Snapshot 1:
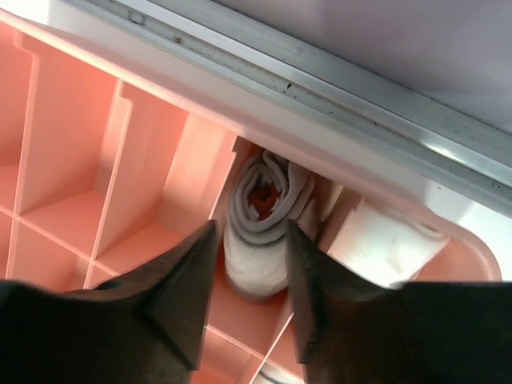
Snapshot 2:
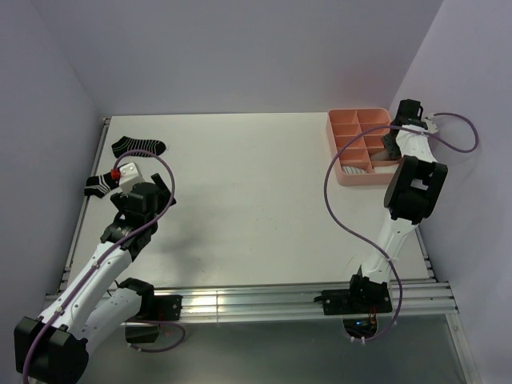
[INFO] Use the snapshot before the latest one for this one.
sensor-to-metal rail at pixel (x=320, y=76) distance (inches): 8.5
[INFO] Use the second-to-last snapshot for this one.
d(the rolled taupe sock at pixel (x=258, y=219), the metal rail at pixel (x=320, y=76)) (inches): 4.5
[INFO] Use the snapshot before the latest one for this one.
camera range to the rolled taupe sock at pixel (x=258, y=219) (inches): 6.7
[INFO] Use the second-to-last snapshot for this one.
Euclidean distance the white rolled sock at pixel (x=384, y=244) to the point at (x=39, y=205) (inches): 8.5
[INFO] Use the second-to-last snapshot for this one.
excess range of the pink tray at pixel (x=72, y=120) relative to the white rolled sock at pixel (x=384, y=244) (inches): 2.4
